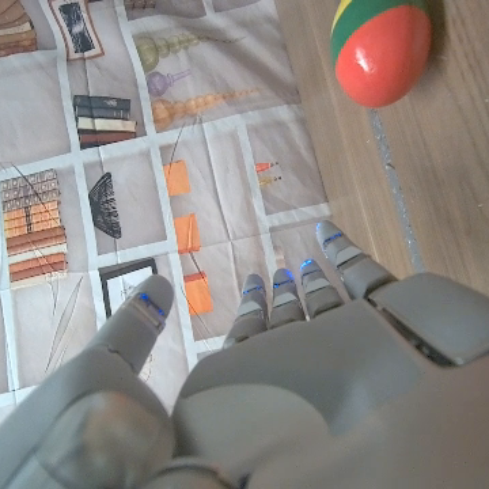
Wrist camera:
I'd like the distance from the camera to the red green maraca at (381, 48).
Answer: 16.2 centimetres
